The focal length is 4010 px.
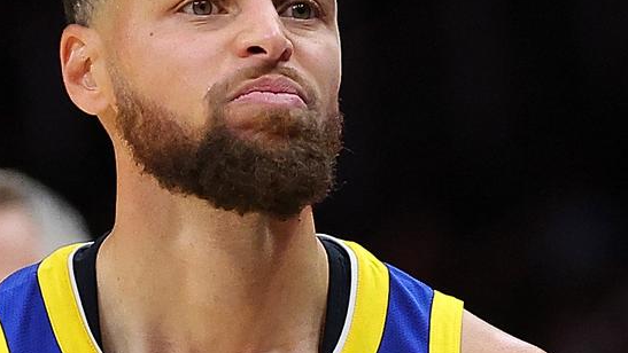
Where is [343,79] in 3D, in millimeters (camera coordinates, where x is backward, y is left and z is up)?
(-17052, -127, 412)

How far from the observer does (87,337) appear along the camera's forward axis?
18.2 feet

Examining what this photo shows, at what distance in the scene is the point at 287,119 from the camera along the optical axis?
5402 millimetres

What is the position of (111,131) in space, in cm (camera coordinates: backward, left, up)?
(-575, 29, 6)

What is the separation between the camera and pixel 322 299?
580cm

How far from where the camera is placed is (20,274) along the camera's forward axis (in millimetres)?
5863

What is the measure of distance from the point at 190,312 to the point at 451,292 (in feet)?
35.1

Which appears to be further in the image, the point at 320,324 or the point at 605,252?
the point at 605,252

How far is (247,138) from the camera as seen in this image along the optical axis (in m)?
5.38

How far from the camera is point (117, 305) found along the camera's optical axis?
5.67 metres

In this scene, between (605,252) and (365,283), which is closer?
(365,283)

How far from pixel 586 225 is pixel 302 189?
1119 centimetres

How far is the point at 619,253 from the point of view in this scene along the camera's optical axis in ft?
53.7

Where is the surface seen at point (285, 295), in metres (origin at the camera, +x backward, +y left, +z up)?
(-5.70, 0.04, -0.17)

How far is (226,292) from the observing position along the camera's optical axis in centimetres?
562

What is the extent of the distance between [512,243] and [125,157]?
11100 millimetres

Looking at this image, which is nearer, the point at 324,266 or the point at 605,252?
the point at 324,266

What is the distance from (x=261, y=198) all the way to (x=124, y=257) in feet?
1.25

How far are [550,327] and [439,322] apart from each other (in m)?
10.4

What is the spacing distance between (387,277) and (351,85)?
1106 cm

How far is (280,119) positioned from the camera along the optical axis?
5.39m
